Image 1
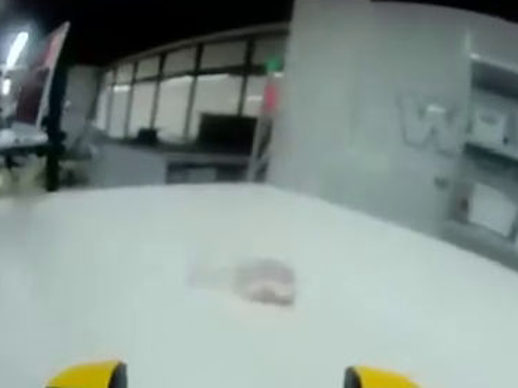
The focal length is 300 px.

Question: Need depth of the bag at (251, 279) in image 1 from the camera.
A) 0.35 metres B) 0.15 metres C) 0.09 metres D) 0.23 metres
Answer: A

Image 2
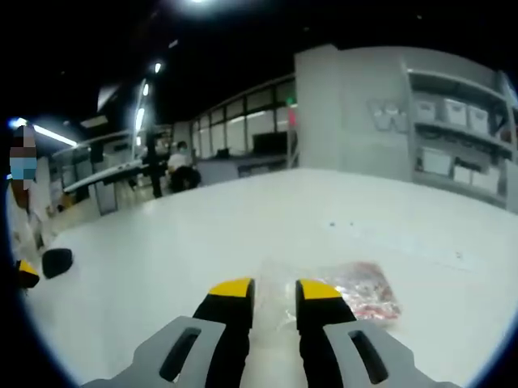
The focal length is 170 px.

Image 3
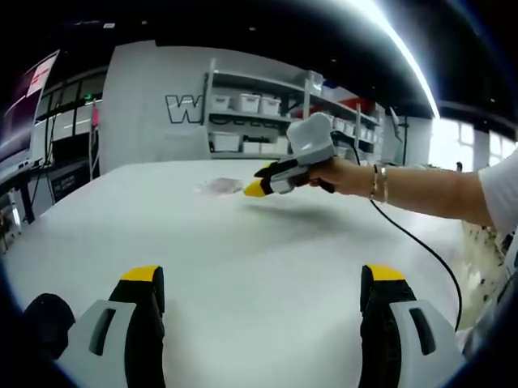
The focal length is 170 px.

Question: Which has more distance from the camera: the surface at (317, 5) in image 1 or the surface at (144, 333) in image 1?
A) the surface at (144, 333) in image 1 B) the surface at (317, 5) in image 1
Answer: B

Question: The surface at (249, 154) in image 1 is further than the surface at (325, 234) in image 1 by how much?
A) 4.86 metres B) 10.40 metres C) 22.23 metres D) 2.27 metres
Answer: D

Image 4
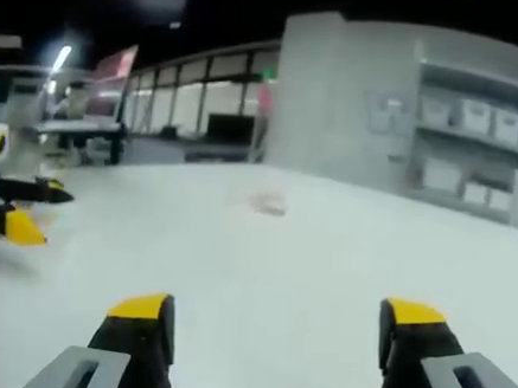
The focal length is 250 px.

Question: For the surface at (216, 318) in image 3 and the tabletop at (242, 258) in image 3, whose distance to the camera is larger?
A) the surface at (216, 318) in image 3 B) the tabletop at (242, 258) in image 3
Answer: B

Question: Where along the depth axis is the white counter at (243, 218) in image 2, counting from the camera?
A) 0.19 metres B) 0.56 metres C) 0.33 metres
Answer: C

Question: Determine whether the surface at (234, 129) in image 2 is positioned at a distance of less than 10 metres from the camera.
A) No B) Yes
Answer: B

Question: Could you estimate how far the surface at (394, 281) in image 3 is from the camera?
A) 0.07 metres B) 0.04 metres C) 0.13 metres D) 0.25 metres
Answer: A

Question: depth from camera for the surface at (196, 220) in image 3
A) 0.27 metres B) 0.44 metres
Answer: A

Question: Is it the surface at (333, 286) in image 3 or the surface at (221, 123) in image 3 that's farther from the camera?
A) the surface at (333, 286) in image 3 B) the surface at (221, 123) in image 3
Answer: B

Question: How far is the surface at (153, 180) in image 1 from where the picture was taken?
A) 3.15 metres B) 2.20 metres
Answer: B

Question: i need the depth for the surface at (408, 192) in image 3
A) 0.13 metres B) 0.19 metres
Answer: B

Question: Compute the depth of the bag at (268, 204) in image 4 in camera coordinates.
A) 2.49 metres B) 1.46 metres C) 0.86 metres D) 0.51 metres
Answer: D

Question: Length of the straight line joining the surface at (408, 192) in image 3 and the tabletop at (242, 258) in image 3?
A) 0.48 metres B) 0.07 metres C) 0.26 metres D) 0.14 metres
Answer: C

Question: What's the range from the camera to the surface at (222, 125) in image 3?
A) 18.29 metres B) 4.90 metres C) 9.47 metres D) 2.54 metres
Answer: D

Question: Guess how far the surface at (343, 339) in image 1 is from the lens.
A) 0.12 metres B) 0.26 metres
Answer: B

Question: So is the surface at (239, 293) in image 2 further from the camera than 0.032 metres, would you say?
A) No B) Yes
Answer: B

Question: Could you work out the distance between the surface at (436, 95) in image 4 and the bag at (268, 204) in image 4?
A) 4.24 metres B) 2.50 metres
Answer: B

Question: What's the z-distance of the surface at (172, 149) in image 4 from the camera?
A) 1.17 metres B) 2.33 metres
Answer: B

